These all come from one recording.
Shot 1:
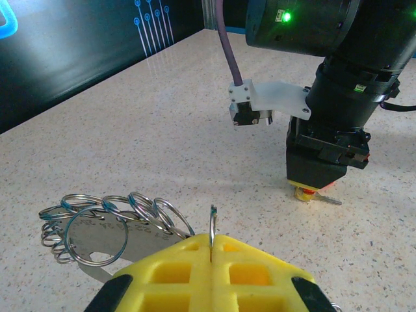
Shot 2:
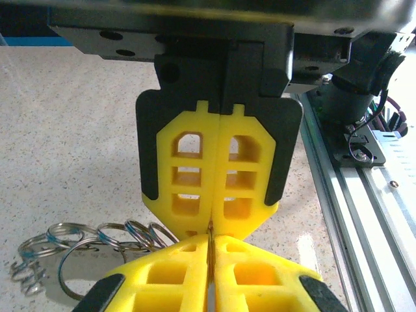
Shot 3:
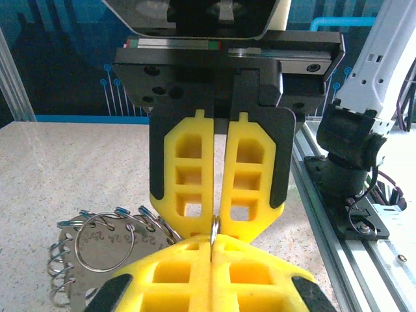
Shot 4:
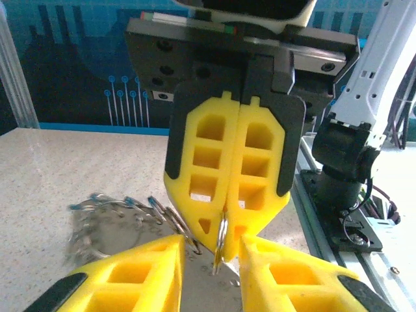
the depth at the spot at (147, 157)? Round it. 0.57 m.
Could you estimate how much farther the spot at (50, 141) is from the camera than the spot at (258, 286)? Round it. 0.56 m.
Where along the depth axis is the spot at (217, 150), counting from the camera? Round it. 0.10 m.
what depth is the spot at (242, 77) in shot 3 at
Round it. 0.10 m.
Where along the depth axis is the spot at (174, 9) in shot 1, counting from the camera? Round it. 0.73 m.
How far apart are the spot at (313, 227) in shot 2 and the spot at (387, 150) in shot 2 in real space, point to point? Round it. 0.18 m.
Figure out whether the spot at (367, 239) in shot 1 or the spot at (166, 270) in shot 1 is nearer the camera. The spot at (166, 270) in shot 1.
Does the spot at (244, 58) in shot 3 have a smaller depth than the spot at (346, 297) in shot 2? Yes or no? Yes.
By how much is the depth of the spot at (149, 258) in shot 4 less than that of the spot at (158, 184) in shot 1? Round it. 0.27 m.
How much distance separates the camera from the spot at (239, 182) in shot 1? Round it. 0.33 m.
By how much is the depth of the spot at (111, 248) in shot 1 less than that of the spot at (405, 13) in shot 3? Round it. 0.16 m.
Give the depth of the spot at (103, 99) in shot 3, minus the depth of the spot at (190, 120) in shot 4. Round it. 0.60 m.
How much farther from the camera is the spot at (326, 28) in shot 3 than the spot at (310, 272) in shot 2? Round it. 0.51 m.
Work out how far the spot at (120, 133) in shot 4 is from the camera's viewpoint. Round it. 0.67 m.
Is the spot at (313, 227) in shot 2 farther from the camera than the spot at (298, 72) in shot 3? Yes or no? Yes.
